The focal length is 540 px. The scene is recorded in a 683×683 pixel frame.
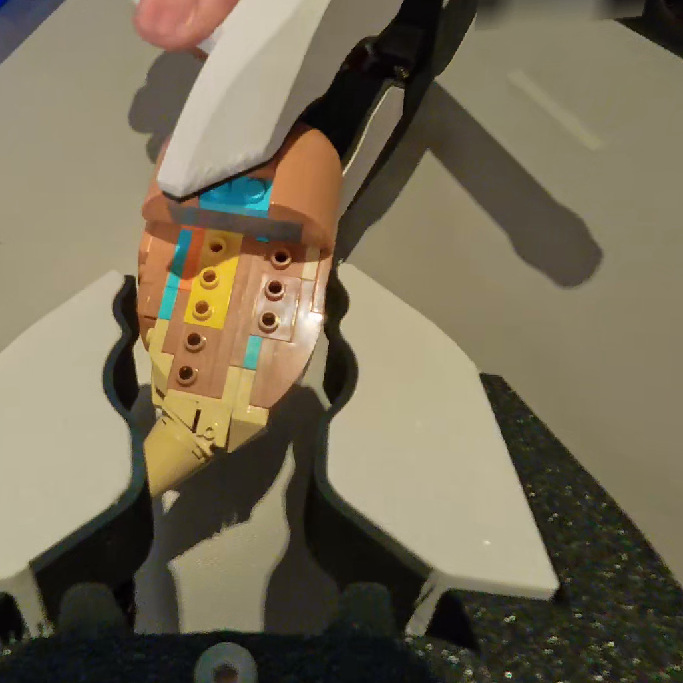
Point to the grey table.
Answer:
[561, 116]

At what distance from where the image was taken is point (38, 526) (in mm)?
62

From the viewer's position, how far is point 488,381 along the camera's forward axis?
0.099m

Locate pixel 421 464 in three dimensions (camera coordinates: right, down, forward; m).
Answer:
(0.010, 0.017, 0.081)

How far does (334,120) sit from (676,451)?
17.4 centimetres

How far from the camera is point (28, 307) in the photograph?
7.08 inches

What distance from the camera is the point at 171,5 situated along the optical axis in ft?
0.330

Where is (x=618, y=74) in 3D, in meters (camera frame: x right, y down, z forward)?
(0.134, -0.137, 0.299)

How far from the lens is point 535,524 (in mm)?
76

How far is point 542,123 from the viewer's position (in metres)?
0.275

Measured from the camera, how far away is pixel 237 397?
12.0 centimetres

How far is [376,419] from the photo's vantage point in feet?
0.286

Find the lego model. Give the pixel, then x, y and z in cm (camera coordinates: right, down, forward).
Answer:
(235, 317), at (-2.6, -0.6, 12.4)
